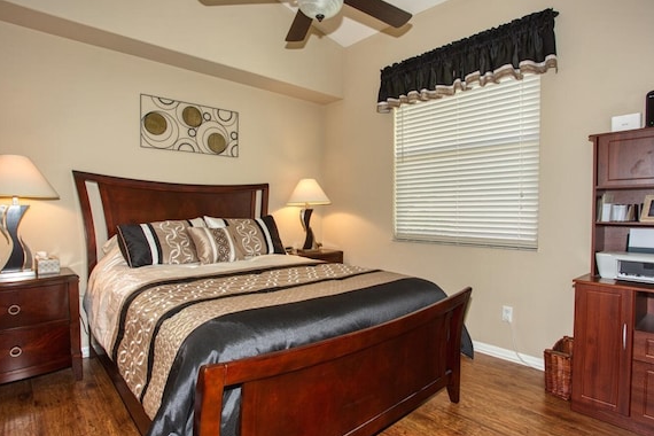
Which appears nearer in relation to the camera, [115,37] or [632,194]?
[632,194]

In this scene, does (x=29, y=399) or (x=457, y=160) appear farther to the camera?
(x=457, y=160)

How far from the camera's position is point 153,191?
3213mm

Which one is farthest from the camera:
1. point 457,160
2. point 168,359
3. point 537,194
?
point 457,160

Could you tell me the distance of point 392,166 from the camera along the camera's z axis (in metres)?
3.79

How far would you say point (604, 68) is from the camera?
8.08 ft

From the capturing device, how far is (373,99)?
12.9 ft

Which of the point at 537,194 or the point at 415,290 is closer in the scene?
the point at 415,290

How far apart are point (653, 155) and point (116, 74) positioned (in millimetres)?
3763

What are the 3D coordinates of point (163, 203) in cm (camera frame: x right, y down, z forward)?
(-144, -12, 325)

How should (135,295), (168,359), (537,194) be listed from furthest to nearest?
(537,194) > (135,295) > (168,359)

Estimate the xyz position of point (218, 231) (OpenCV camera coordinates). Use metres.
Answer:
(-0.88, 0.11, 3.02)

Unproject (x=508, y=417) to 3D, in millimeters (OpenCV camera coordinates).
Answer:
(1038, 1137, 2101)

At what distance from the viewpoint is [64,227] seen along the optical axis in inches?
113

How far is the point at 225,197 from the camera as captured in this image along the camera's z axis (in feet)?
12.0

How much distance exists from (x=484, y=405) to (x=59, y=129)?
355 centimetres

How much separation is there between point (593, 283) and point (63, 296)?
3.28 meters

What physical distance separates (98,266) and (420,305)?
92.9 inches

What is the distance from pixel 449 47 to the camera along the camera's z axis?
3.16 meters

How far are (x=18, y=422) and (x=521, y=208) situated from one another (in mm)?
3510

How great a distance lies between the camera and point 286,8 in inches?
149

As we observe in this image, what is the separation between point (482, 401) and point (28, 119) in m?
3.66

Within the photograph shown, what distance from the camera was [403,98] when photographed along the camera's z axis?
3.51 m
